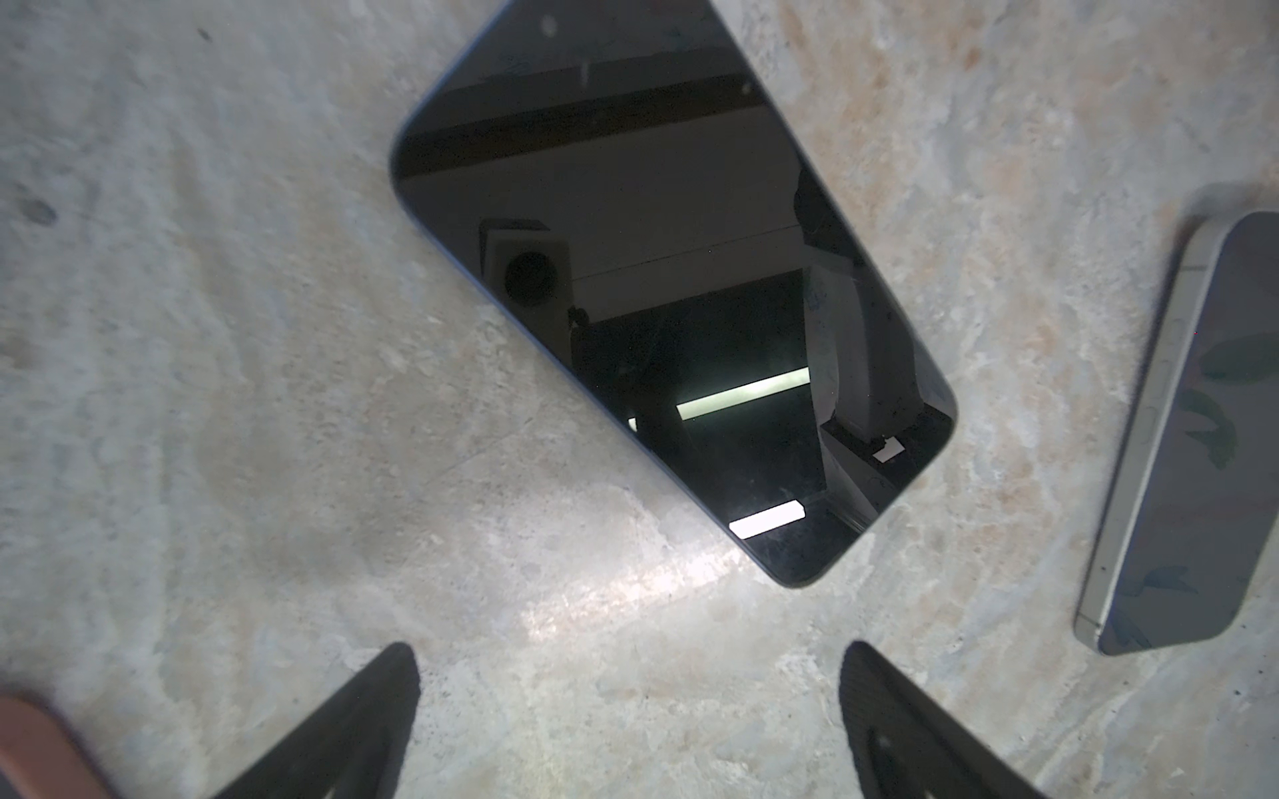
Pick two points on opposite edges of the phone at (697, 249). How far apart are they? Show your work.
Physical span ~ 14.6 cm
Endpoints: (482, 33), (919, 472)
Span in pixels = sqrt((919 - 482)**2 + (472 - 33)**2) = 619 px
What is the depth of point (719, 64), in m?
0.092
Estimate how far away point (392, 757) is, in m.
0.084
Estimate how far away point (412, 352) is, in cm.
10.2
